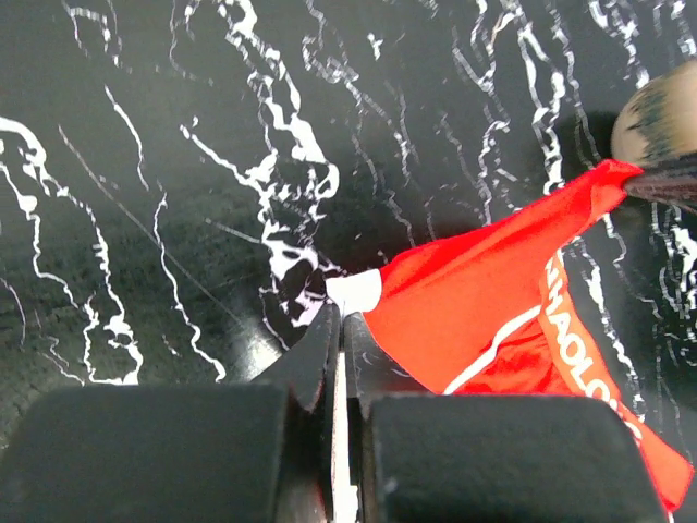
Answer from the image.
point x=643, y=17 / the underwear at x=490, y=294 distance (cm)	32.5
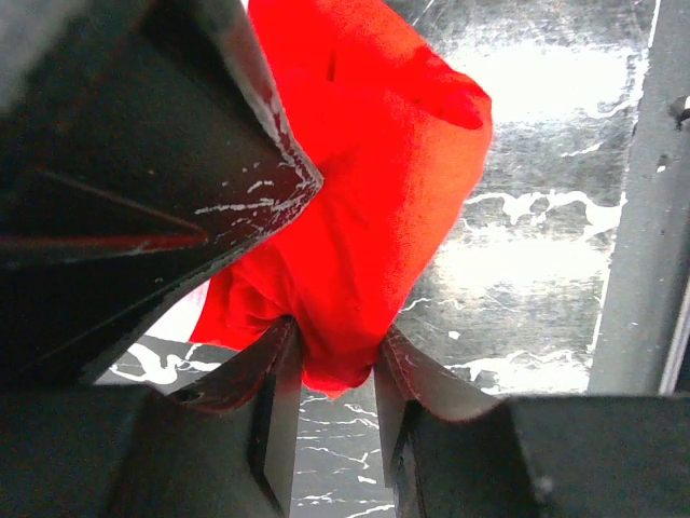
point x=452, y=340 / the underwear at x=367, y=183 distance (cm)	9.1
